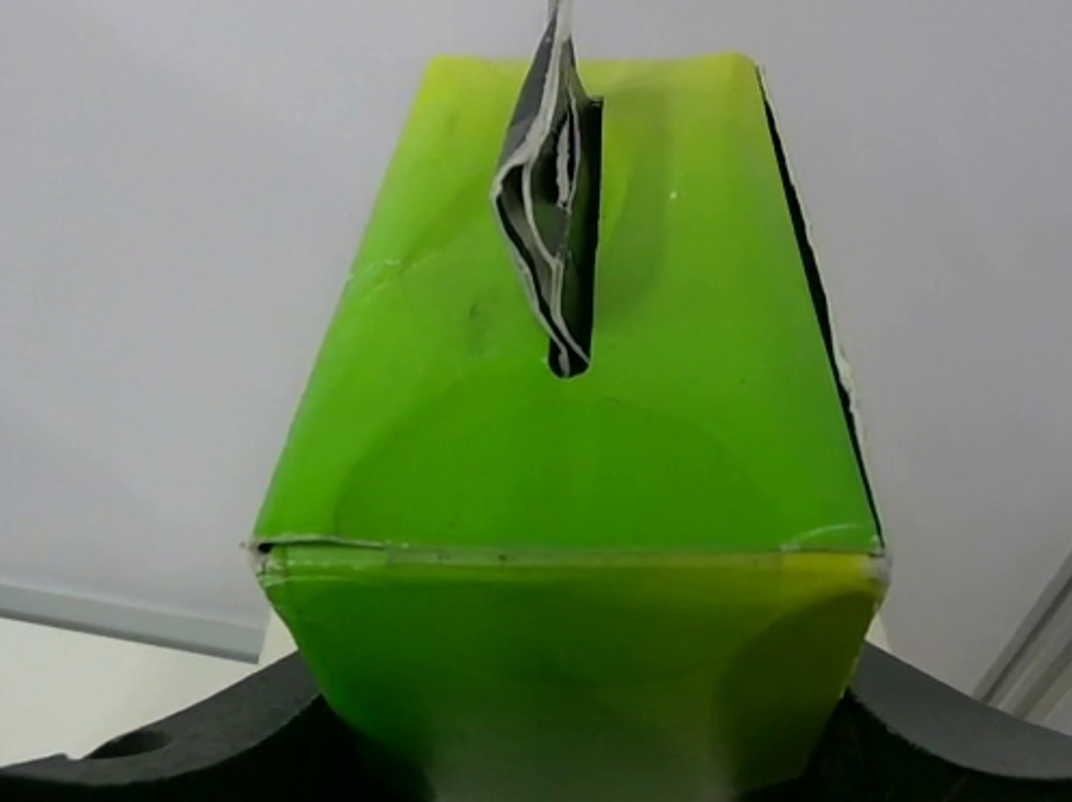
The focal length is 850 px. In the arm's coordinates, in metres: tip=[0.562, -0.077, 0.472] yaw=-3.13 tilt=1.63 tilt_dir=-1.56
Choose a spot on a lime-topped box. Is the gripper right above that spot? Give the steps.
Lime-topped box: at (589, 589)
Spot straight below the gripper: (587, 585)
Error right in the image ≈ 0.000 m
Error up in the image ≈ -0.049 m
Image right, in the arm's axes = (cos(yaw), sin(yaw)) = (cos(-3.13), sin(-3.13)) = (-1.000, -0.012)
Image up, in the arm's axes = (-sin(yaw), cos(yaw)) = (0.012, -1.000)
Move = error right × image right + error up × image up = 0.000 × (-1.000, -0.012) + (-0.049) × (0.012, -1.000) = (-0.001, 0.049) m
Goal = tip + move = (0.562, -0.077) + (-0.001, 0.049) = (0.561, -0.028) m
Length of the move = √((-0.001)² + 0.049²) = 0.049 m
Lined up (within 0.02 m)? 0.049 ≥ 0.02, so no
